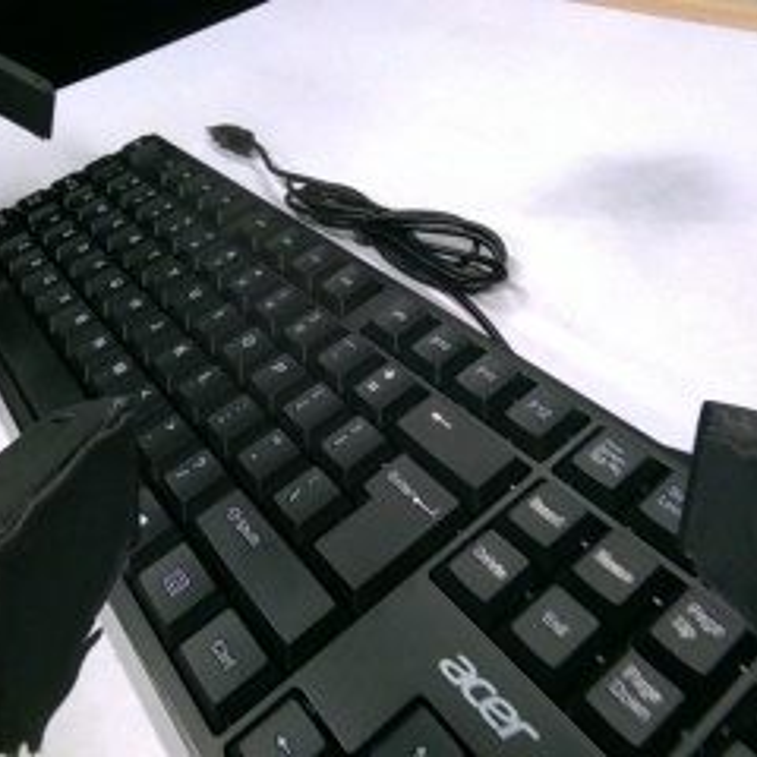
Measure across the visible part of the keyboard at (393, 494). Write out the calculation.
Actual size ≈ 13.1 cm
Endpoints: (126, 635), (581, 396)
Size in the image = √((581 − 126)² + (635 − 396)²) = 514 px
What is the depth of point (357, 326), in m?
0.223
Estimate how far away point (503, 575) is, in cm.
15.0
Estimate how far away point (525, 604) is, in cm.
14.6
